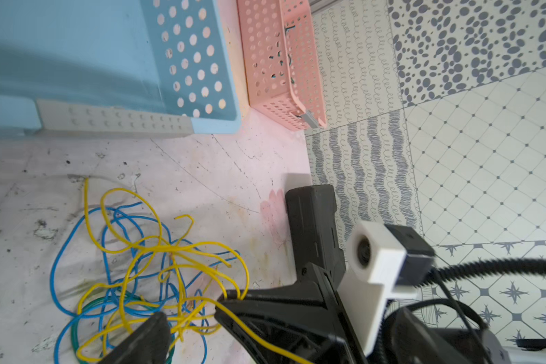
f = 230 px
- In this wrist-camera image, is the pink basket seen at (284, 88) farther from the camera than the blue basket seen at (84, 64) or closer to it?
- Farther.
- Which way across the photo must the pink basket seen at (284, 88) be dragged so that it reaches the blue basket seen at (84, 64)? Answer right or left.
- Left.
